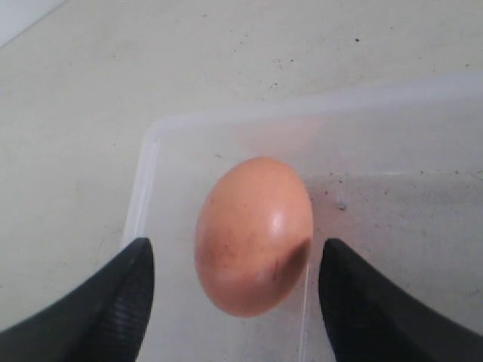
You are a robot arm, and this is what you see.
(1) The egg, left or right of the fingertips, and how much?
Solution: 5 millimetres right.
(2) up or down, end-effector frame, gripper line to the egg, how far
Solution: 9 millimetres up.
